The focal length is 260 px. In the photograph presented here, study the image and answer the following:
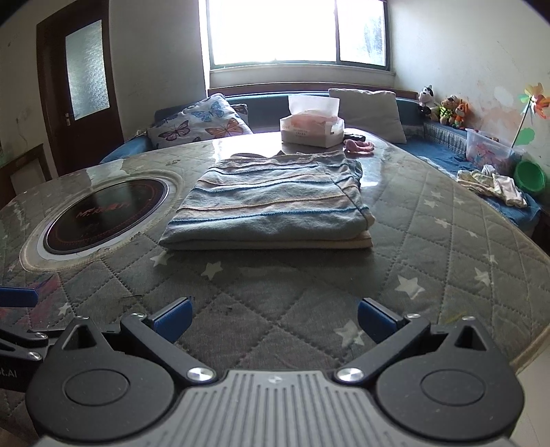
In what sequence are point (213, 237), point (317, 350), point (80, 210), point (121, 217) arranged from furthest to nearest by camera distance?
point (80, 210) → point (121, 217) → point (213, 237) → point (317, 350)

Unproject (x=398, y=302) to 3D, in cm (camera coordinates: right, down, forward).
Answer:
(9.2, 4.9, 17.0)

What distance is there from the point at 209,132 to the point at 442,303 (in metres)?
1.588

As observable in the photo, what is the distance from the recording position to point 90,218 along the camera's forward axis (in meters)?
0.326

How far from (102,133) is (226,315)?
8.255 ft

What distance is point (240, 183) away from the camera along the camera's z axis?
31.4 centimetres

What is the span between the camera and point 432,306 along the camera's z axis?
0.162 m

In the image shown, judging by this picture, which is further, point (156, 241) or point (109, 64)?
point (109, 64)

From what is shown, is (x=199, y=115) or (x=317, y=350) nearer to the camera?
(x=317, y=350)

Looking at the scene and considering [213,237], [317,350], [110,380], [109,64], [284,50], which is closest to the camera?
[110,380]

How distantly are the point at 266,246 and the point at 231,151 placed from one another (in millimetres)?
351

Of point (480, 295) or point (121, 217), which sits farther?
point (121, 217)

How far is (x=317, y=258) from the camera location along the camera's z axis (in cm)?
21.9

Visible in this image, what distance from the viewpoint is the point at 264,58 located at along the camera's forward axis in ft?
7.312

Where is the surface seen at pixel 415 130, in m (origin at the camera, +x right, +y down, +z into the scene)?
(1.252, -0.955, 1.872)

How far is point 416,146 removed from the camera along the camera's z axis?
165.7 centimetres

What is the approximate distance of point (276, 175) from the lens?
32.1 centimetres

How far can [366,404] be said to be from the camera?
0.144 feet

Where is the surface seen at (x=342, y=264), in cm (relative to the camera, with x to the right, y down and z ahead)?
(5.7, 2.2, 21.1)

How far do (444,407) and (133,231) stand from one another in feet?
1.069

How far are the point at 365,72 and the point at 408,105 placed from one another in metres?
0.859

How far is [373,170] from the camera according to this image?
38.9cm

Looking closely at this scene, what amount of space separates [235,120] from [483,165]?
5.598 feet
